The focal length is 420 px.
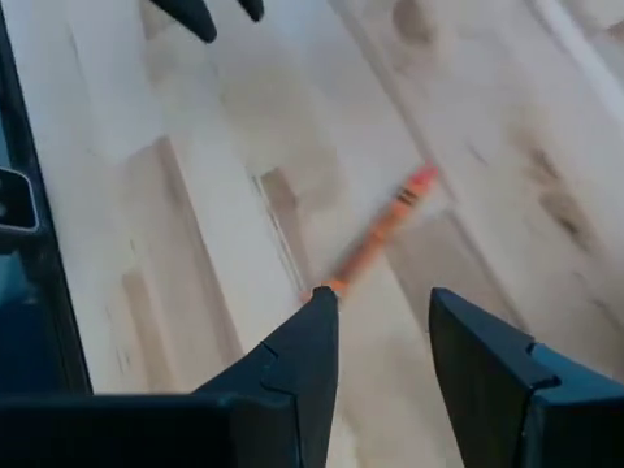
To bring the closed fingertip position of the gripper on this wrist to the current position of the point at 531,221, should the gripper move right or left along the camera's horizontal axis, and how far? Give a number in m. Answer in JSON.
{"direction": "right", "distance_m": 0.079}

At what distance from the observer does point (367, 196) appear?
8.39 inches

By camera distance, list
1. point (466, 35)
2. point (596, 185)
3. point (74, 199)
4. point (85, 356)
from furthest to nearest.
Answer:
point (74, 199), point (85, 356), point (466, 35), point (596, 185)

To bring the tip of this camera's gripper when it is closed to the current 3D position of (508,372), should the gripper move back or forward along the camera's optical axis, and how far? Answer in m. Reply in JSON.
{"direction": "back", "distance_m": 0.046}

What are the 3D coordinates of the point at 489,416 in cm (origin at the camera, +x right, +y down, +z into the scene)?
(3.0, 3.1, 6.8)

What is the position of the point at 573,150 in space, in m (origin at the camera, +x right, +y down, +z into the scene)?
(0.120, -0.039, 0.182)

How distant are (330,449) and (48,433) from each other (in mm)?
184

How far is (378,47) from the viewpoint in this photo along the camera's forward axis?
226 mm

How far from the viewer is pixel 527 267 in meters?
0.181

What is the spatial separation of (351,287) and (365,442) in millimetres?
72

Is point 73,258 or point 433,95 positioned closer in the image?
point 433,95

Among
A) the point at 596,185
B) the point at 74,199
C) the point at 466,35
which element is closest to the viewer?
the point at 596,185

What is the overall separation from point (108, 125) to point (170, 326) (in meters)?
0.139

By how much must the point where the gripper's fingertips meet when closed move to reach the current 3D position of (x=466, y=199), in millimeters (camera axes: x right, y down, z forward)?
(53, -35, 88)

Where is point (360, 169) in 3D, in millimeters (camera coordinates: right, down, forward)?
(26, -33, 217)

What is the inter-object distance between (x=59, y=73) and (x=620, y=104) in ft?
1.131

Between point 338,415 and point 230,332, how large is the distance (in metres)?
0.070

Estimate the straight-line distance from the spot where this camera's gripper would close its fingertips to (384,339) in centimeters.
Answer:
9.6

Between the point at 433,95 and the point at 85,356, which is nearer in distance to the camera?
the point at 433,95

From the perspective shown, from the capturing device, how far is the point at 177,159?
258 mm

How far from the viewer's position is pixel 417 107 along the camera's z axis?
0.696ft

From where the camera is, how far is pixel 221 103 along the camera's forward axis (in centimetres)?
25.5

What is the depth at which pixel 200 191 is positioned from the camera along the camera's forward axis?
0.248 m

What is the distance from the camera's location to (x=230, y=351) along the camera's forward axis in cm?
22.4

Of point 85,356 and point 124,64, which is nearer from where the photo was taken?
point 85,356

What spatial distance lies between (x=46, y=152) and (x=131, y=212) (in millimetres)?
88

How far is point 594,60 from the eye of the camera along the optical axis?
18.6 centimetres
